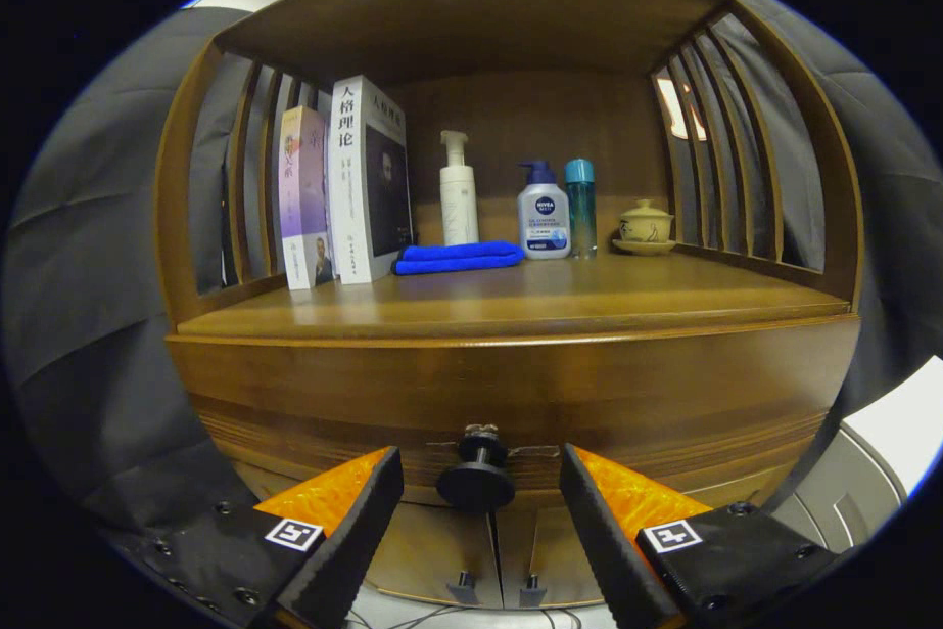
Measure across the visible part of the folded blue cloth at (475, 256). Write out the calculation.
Actual size ≈ 13.4 cm
Edges: (397, 262), (523, 253)
Size in the image = √((523 − 397)² + (262 − 253)²) = 126 px
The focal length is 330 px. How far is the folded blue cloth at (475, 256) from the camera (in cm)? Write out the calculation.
Distance = focal length × actual size / size in the image = 330 × 13.4 / 126 = 35.1 cm
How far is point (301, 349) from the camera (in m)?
0.171
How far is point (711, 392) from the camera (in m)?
0.155
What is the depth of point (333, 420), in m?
0.184
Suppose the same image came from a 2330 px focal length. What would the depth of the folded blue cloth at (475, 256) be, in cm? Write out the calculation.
Distance = focal length × actual size / size in the image = 2330 × 13.4 / 126 = 247.8 cm
